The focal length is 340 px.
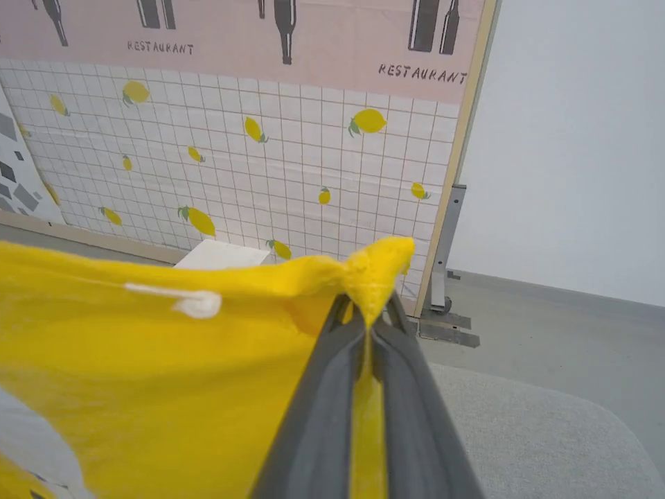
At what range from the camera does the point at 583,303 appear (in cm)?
103.2

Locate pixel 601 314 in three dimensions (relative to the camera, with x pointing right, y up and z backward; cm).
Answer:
(86.5, -20.9, -103.2)

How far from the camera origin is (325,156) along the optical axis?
32.40 inches

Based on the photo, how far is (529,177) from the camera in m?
0.87

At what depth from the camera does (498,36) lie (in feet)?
2.37

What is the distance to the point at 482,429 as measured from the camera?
0.39 meters

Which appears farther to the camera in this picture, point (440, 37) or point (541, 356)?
point (541, 356)

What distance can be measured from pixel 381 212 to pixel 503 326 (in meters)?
0.53

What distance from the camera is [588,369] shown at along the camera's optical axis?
0.88 metres

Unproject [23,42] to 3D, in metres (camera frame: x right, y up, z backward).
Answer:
(-0.795, 0.532, -0.883)

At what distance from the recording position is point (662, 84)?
67.7 centimetres

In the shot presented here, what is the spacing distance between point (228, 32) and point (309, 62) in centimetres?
18.8

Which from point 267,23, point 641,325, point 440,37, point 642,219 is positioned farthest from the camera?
point 641,325

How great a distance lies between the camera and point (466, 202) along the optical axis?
964 mm

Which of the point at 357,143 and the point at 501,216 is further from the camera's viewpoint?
the point at 501,216

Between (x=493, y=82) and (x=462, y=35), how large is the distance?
214mm

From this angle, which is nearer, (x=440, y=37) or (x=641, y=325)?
(x=440, y=37)

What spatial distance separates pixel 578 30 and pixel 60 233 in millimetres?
1696

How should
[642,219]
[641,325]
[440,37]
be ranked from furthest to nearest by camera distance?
[641,325], [642,219], [440,37]

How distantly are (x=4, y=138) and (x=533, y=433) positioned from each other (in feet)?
5.12

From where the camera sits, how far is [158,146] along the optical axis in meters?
0.95

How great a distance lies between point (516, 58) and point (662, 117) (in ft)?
1.19

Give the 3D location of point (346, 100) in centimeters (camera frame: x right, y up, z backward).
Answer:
(3.2, 32.2, -73.8)
